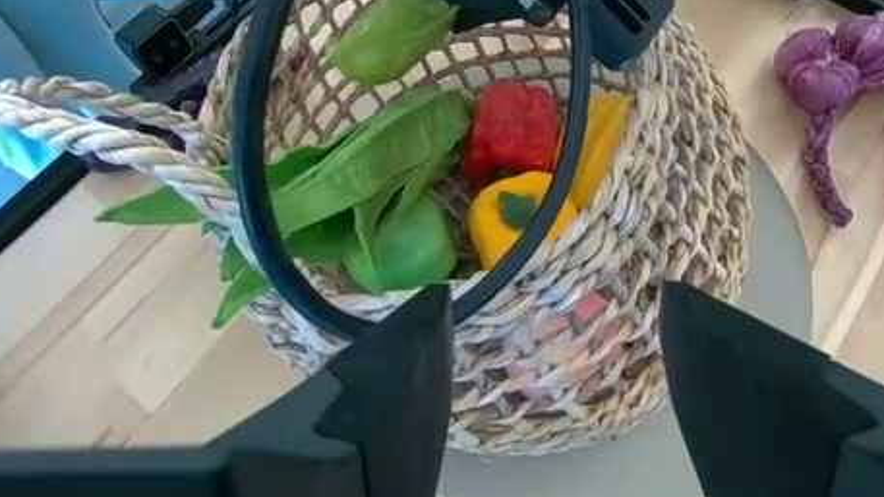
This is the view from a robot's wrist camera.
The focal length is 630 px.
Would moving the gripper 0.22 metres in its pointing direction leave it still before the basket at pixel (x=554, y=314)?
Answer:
No
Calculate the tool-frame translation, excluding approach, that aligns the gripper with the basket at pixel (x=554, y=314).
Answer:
0.014 metres to the right, 0.075 metres down
